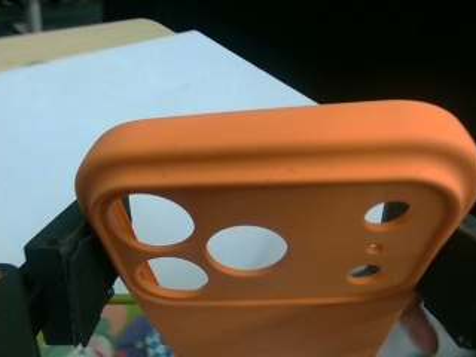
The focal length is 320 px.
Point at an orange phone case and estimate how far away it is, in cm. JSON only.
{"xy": [269, 185], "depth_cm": 5.4}
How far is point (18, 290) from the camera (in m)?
0.06
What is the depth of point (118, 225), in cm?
6.7
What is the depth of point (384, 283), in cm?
7.5
